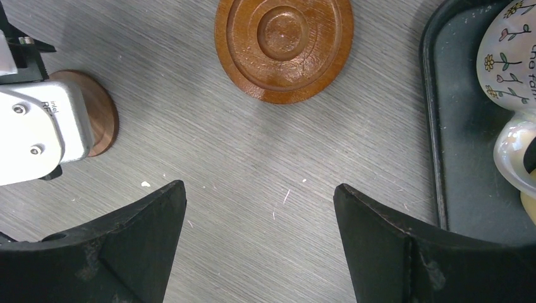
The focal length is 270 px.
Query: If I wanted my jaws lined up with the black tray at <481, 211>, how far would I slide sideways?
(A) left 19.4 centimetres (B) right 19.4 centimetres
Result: B
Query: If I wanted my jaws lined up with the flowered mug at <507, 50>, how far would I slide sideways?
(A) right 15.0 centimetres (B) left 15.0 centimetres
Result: A
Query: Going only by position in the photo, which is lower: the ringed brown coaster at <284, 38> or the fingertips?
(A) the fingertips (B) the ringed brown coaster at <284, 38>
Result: A
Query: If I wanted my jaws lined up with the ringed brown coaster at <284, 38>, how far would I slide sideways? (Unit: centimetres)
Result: Right 1.9 centimetres.
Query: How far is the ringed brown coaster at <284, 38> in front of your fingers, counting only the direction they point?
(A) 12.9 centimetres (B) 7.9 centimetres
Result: A
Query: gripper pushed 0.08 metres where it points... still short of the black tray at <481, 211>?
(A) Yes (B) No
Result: B
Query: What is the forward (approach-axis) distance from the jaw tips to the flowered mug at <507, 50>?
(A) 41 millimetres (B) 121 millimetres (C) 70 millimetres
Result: C
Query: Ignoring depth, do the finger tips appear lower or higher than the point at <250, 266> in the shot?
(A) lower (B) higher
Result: B
